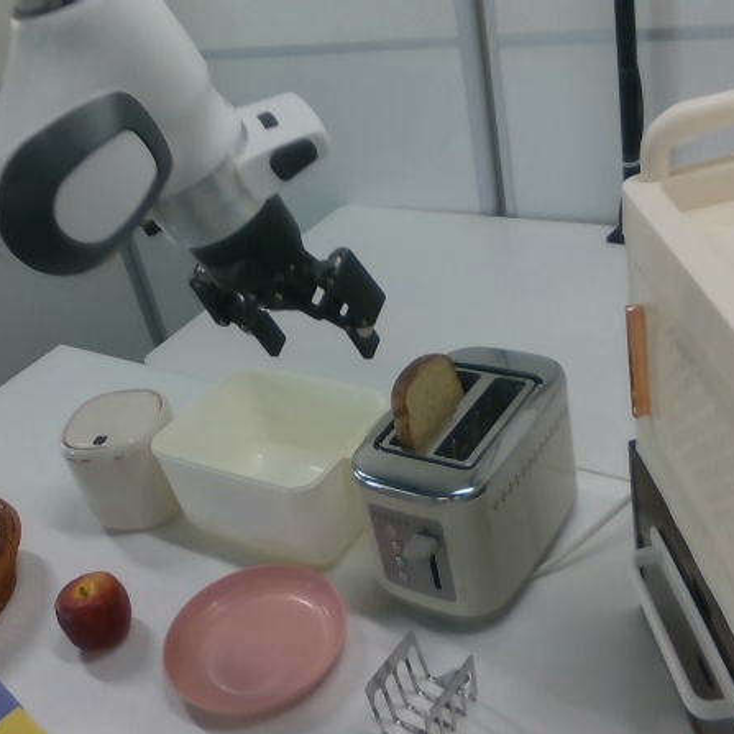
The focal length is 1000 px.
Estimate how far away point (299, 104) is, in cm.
67.5
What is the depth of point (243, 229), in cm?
68.2
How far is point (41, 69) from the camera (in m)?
0.56
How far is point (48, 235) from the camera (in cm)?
56.1
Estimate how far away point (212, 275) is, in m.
0.71
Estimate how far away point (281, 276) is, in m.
0.73
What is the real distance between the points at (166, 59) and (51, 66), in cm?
6.8
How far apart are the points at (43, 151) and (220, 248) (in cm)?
16.1
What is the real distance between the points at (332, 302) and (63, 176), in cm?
25.3
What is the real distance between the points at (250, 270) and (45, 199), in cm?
18.0
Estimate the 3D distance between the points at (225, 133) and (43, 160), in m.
0.13
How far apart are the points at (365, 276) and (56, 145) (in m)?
0.26
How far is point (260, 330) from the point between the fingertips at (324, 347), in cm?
5.4
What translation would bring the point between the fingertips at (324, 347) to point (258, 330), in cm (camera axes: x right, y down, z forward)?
-5.3, -1.3, -0.2
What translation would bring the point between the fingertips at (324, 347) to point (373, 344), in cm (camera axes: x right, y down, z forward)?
3.7, 0.0, -4.5
